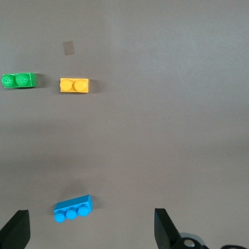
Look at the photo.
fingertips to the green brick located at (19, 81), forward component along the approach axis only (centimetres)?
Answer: about 30.6 centimeters
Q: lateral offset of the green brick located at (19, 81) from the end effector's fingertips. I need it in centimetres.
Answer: 17.8 centimeters to the left
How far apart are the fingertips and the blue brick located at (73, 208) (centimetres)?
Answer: about 41.3 centimeters
